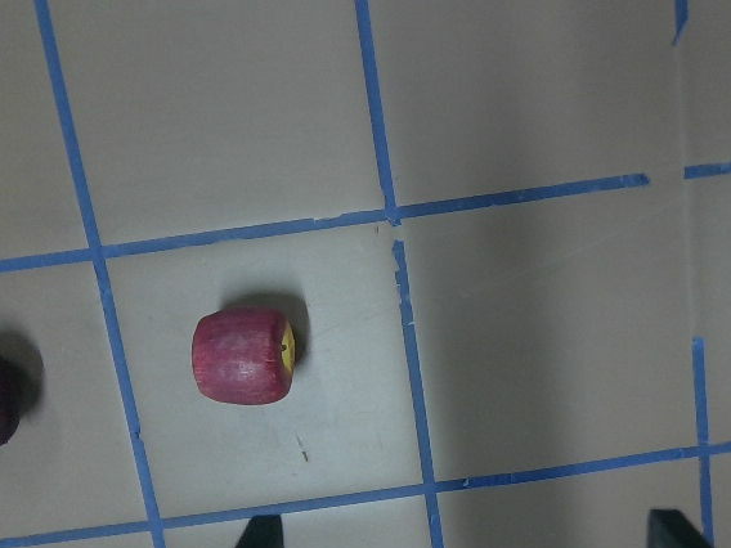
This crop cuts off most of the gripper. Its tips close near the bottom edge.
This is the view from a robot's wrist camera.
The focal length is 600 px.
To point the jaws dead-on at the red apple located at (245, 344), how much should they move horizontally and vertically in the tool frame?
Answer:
13.6 cm to the left; 0.3 cm up.
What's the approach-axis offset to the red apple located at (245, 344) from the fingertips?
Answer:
About 26.8 cm.
